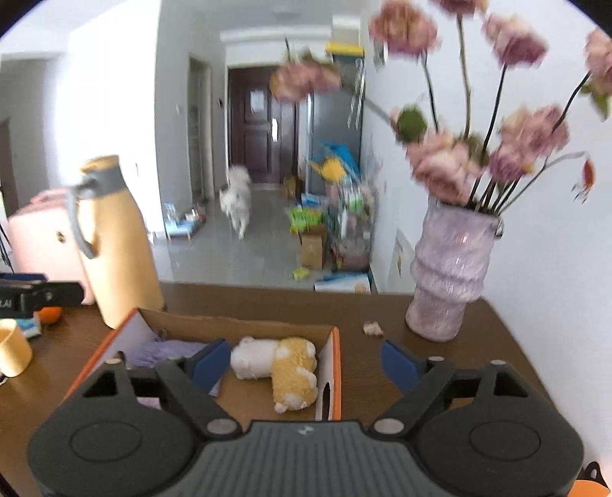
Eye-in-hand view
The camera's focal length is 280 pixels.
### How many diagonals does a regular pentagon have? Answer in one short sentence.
A regular pentagon has five diagonals.

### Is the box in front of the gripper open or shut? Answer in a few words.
Open at the top.

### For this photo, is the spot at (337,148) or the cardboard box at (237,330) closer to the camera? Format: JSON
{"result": "cardboard box at (237,330)"}

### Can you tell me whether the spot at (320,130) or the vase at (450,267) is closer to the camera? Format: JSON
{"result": "vase at (450,267)"}

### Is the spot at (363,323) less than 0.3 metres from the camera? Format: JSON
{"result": false}

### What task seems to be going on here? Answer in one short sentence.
The gripper seems to be putting soft items into a box on the table or taking them out.

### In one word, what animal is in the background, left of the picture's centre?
Dog

